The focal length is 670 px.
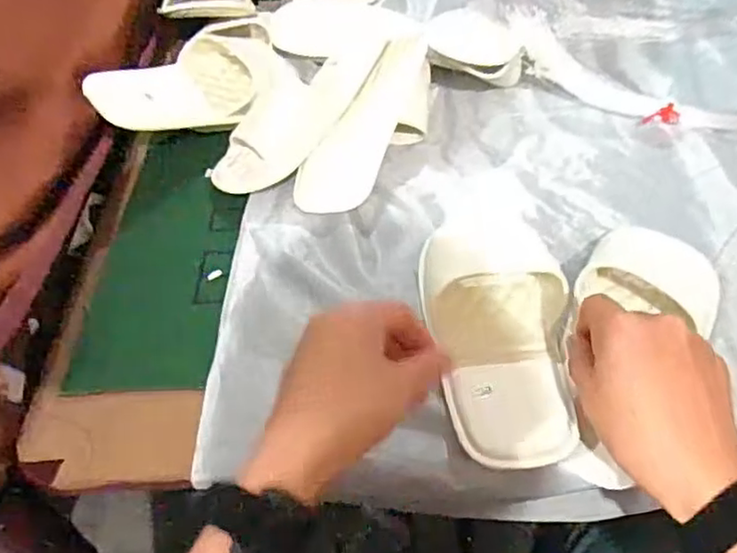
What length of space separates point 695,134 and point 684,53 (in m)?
0.179

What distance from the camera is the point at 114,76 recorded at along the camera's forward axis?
61.2cm

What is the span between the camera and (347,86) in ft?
2.103

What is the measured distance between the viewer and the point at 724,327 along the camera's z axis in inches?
18.60

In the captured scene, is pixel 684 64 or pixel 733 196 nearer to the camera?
pixel 733 196

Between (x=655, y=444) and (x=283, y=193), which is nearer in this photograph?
(x=655, y=444)

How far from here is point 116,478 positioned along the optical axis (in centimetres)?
44.6

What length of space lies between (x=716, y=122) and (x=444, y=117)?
0.275m

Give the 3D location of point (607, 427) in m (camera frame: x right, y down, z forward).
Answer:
(0.129, 0.082, 0.359)

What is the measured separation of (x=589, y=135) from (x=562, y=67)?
0.267 ft

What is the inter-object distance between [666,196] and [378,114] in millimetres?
269

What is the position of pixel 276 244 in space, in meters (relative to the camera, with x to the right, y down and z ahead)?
(-0.078, -0.027, 0.563)

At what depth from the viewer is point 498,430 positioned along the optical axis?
0.412m

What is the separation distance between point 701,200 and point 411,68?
0.290 meters

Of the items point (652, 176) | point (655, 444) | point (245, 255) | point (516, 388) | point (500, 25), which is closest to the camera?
point (655, 444)

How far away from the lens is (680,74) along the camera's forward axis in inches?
28.88

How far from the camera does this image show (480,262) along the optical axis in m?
0.530

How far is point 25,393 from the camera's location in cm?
47.2

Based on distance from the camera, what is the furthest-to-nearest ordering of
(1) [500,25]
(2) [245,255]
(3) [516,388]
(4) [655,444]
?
(1) [500,25] > (2) [245,255] > (3) [516,388] > (4) [655,444]

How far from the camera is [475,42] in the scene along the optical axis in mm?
666

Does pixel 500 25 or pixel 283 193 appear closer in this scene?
pixel 283 193

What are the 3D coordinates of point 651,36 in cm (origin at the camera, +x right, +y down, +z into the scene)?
(33.9, -28.8, 79.5)

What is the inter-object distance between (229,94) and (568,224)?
1.176ft
